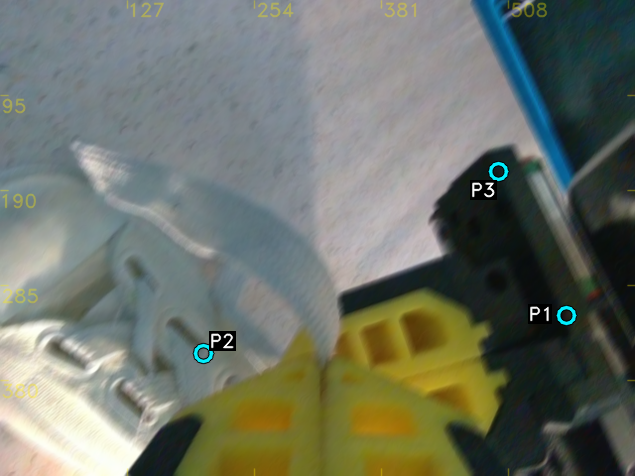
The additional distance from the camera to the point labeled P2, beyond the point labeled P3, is 5.2 cm.
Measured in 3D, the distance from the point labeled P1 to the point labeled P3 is 4.0 cm.
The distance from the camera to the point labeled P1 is 9.4 cm.
